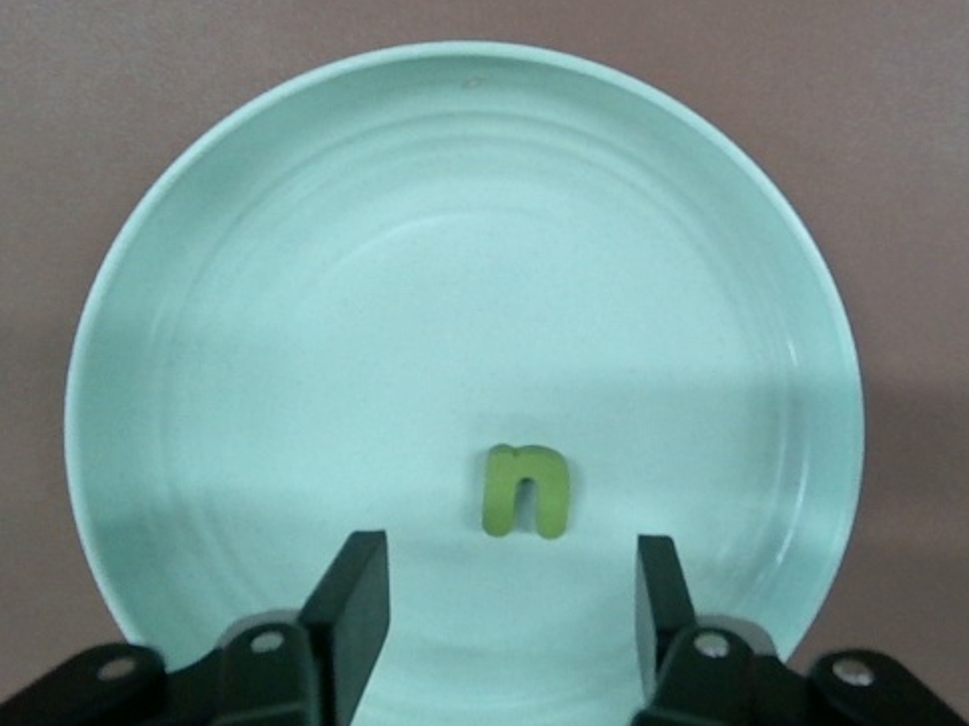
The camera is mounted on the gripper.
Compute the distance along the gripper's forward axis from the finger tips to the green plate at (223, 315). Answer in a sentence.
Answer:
Along the gripper's pointing direction, the green plate at (223, 315) lies ahead of the fingertips by 4.9 cm.
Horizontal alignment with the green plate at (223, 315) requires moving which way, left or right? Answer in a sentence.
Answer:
For alignment with the green plate at (223, 315), the direction of travel is left.
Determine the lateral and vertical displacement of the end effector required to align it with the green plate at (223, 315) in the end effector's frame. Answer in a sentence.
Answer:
The alignment correction needed for the green plate at (223, 315) in the gripper's own frame is 8.0 cm to the left and 4.9 cm up.
